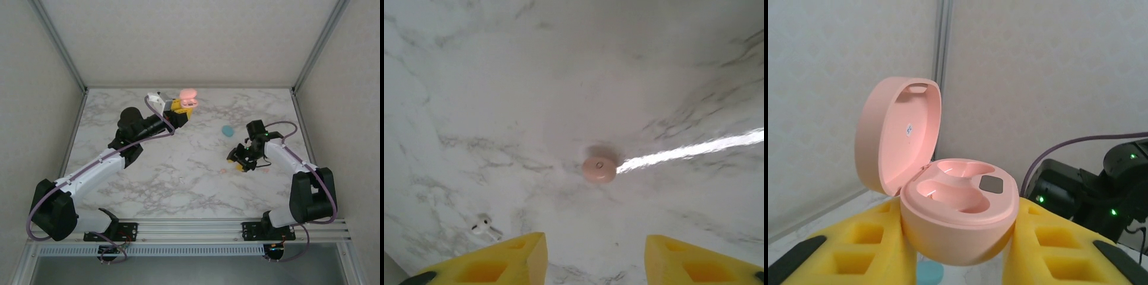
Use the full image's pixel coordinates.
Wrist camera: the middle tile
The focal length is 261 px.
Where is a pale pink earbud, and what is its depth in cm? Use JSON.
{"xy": [599, 170], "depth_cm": 15.6}
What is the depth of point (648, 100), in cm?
13.0
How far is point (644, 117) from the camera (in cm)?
13.6
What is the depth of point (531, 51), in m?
0.145
